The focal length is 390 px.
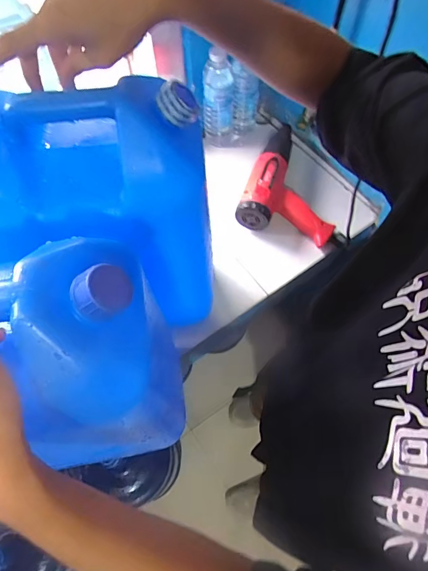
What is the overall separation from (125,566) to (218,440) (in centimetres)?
133.2

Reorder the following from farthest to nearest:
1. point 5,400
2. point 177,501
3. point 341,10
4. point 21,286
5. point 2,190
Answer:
1. point 177,501
2. point 341,10
3. point 2,190
4. point 21,286
5. point 5,400

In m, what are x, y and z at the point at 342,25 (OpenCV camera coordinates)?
(0.197, -0.398, 0.592)

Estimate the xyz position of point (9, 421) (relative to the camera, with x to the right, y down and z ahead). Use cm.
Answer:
(-12.3, 8.2, 23.2)

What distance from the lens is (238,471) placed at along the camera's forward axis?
149.7 centimetres

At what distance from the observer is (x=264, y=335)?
3.837 feet

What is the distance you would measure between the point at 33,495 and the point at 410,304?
0.976 ft

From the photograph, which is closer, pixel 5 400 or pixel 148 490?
pixel 5 400

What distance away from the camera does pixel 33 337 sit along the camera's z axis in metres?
0.260

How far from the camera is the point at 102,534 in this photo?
0.253 metres

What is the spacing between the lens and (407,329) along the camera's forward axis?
299 mm

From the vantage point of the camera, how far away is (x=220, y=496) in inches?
57.18

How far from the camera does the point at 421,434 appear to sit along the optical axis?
0.860 ft

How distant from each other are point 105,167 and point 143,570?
1.162 feet

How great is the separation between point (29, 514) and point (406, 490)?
0.241 metres

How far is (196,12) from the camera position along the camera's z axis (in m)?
0.326

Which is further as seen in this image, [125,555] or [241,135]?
[241,135]

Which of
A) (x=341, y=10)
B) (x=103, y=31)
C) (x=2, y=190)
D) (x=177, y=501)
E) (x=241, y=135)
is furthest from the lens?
(x=177, y=501)

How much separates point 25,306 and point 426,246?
0.351 meters

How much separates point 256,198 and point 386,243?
400mm

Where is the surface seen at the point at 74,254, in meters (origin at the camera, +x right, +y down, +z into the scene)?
(-0.107, -0.024, 0.296)

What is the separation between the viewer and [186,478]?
1456 millimetres

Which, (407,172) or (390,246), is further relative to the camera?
(390,246)
